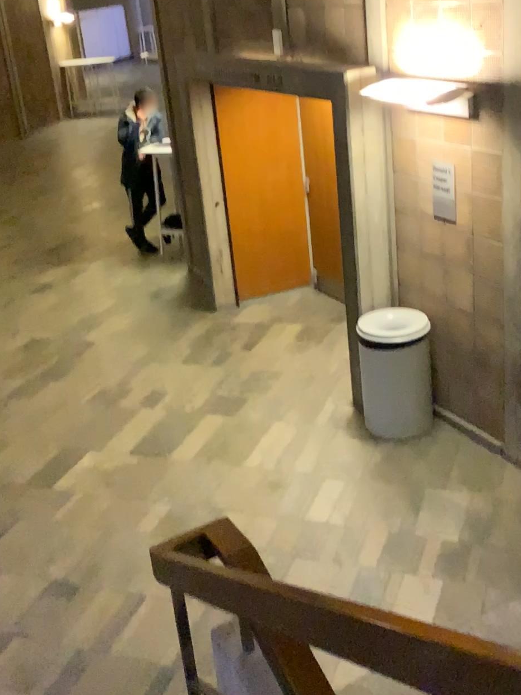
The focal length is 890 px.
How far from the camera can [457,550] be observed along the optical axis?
4.63 metres

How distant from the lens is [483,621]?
4.17m

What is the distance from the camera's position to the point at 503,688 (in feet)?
4.59

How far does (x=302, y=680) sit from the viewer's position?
267 centimetres

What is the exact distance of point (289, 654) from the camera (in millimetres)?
2668

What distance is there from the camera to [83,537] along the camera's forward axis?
5031mm

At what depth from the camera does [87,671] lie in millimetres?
4103

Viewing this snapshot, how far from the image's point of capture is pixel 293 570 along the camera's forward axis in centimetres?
458
